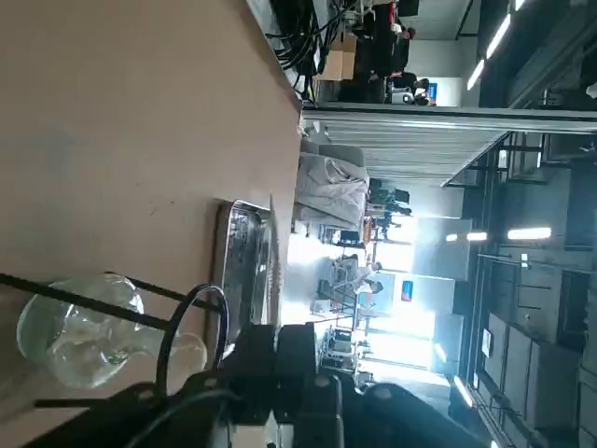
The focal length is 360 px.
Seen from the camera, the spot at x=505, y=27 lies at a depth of 4632mm.
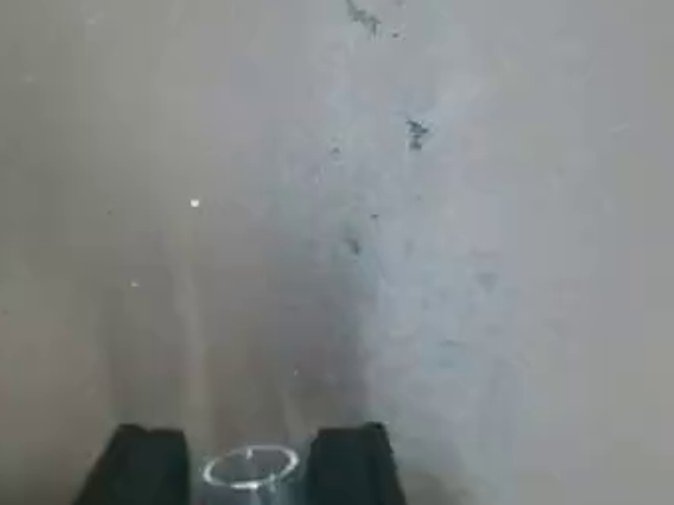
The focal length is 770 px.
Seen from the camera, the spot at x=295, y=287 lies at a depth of 187mm.
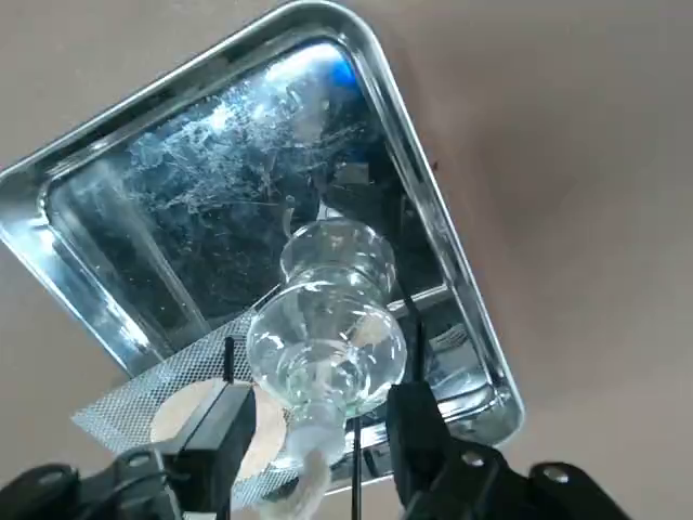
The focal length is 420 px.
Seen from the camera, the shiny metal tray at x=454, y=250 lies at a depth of 200mm.
